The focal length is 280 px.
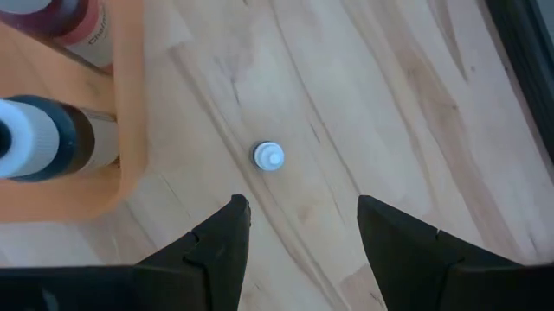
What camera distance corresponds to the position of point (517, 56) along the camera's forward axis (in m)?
0.240

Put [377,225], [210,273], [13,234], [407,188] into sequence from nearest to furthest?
[210,273], [377,225], [13,234], [407,188]

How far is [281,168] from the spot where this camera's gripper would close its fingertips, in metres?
0.103

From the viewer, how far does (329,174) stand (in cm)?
21.9

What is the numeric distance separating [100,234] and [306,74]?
0.184 metres

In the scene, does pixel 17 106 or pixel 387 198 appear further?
pixel 387 198

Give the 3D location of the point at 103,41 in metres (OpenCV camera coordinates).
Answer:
(-0.085, -0.058, 0.136)

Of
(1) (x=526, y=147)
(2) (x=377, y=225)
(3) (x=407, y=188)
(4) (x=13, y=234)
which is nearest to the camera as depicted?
(2) (x=377, y=225)

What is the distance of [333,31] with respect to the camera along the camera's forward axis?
0.699ft

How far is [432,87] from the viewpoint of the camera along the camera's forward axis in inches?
9.11

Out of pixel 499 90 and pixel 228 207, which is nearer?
pixel 228 207

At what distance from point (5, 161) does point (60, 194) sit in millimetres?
107

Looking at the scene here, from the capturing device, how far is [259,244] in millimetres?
211

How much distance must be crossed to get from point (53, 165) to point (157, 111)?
0.093 m

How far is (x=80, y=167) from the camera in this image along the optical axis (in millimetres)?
126

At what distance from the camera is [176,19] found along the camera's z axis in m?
0.192

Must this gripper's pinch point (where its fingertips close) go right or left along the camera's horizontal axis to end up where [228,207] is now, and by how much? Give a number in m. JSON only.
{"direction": "left", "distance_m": 0.027}

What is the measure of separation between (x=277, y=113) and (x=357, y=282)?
0.151m

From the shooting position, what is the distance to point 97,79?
0.184m

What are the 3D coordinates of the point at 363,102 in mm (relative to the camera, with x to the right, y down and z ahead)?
(66, -45, 221)

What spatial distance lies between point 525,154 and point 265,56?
0.812 feet

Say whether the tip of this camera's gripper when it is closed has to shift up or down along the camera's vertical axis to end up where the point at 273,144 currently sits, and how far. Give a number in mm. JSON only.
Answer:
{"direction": "up", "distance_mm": 27}

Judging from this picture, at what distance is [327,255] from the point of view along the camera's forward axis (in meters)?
0.222

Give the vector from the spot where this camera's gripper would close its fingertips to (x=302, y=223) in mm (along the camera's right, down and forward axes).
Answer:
(8, 31, 108)

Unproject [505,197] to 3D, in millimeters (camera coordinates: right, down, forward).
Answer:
(204, 35, 251)

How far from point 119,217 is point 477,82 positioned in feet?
0.994

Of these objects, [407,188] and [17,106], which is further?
[407,188]
